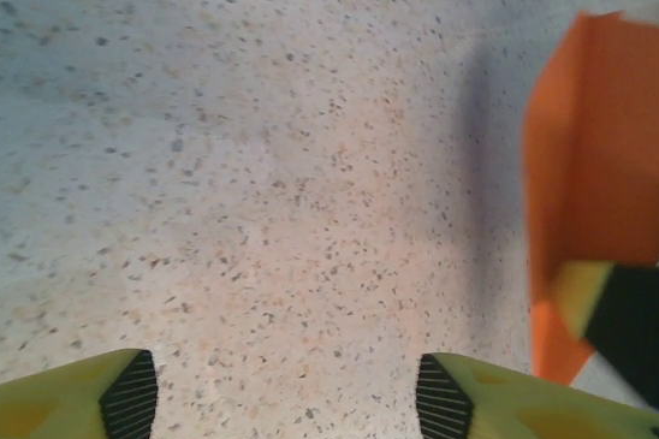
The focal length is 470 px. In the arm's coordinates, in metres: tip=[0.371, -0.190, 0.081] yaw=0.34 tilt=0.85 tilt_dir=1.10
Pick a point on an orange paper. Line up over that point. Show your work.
Orange paper: pixel (594, 130)
Spot straight below the gripper: (145, 320)
Error right in the picture ≈ 0.198 m
Error up in the picture ≈ 0.079 m
Picture right, in the arm's axes = (cos(yaw), sin(yaw)) = (cos(0.34), sin(0.34)) = (0.943, 0.333)
Picture up, in the arm's axes = (-sin(yaw), cos(yaw)) = (-0.333, 0.943)
Move = error right × picture right + error up × picture up = 0.198 × (0.943, 0.333) + 0.079 × (-0.333, 0.943) = (0.160, 0.140) m
New position = tip + move = (0.371, -0.190) + (0.160, 0.140) = (0.531, -0.050) m
Distance to move = √(0.160² + 0.140²) = 0.213 m
Lined up before the move (within 0.02 m)? 0.213 ≥ 0.02, so no
